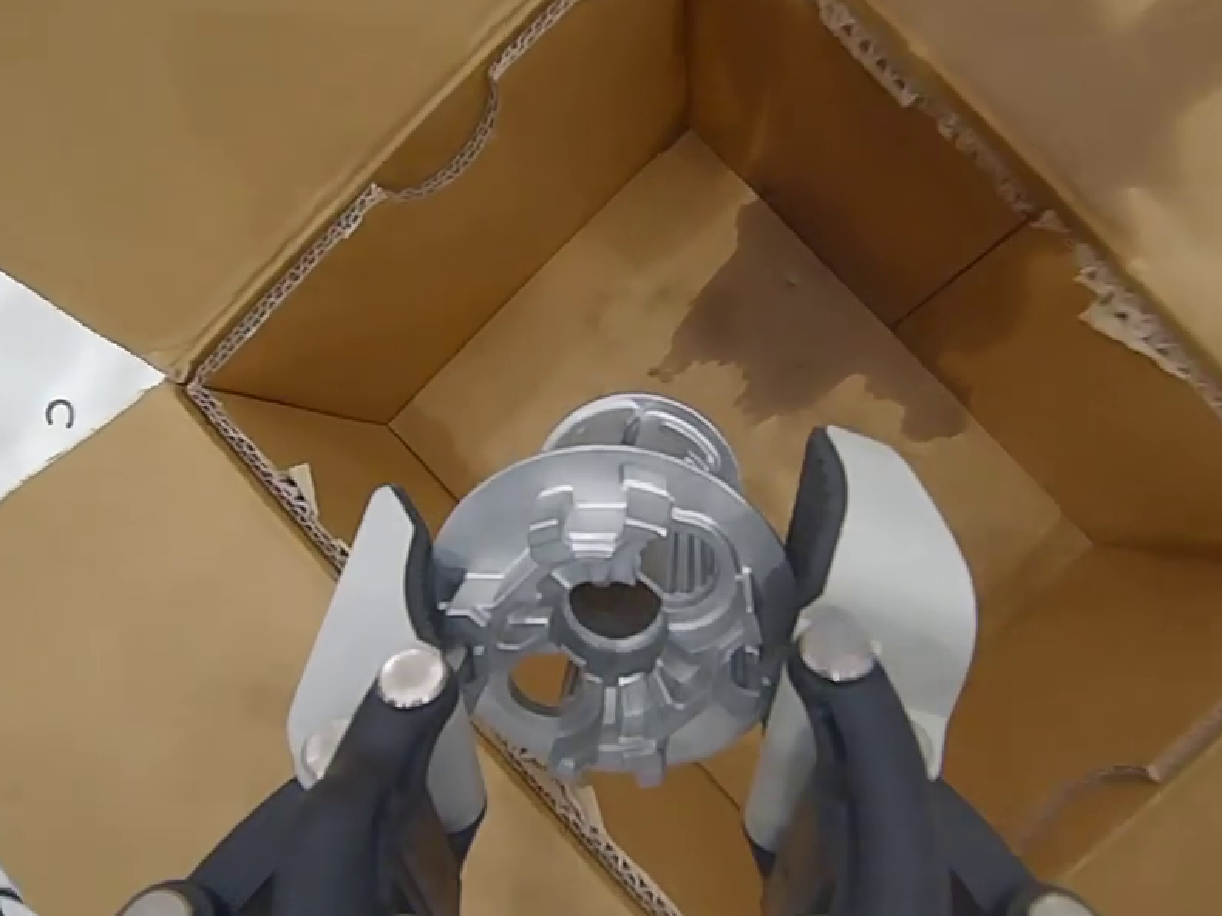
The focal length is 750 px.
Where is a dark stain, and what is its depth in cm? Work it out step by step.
Location: (745, 323)
Endpoints: (702, 288), (962, 429)
Apparent size = √((962 - 702)² + (429 - 288)²) = 296 px
Actual size ≈ 14.7 cm
Distance from the camera = focal length × actual size / apparent size = 750 × 14.7 / 296 = 37.2 cm
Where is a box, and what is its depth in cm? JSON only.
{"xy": [1054, 102], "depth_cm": 19.5}
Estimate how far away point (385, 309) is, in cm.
29.3
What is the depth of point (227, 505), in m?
0.230
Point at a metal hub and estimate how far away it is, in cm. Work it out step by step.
Location: (621, 550)
Endpoints: (534, 457), (697, 759)
Apparent size = √((697 - 534)² + (759 - 457)²) = 343 px
Actual size ≈ 5.1 cm
Distance from the camera = focal length × actual size / apparent size = 750 × 5.1 / 343 = 11.2 cm
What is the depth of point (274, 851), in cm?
7.7
